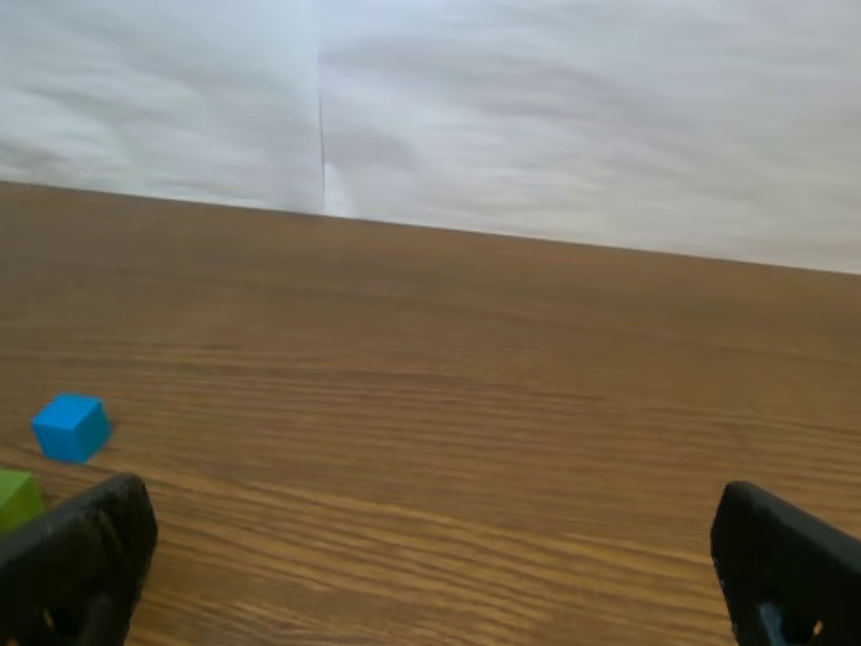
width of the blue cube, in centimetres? 4.1 cm
